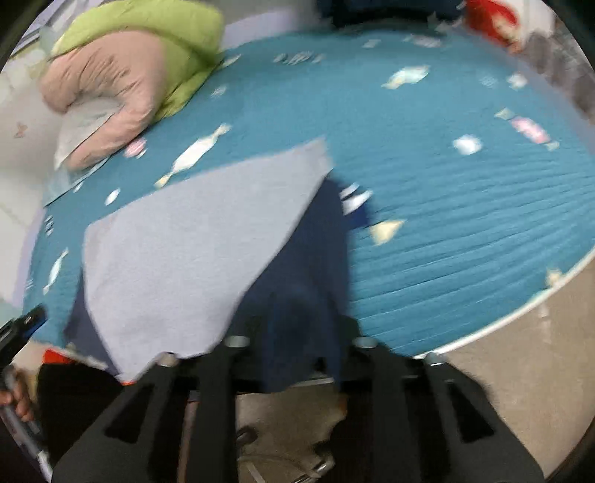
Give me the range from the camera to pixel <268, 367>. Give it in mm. 70
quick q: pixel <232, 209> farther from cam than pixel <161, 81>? no
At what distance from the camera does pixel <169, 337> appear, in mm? 221
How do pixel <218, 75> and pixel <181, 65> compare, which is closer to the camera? pixel <181, 65>
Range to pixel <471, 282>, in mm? 192
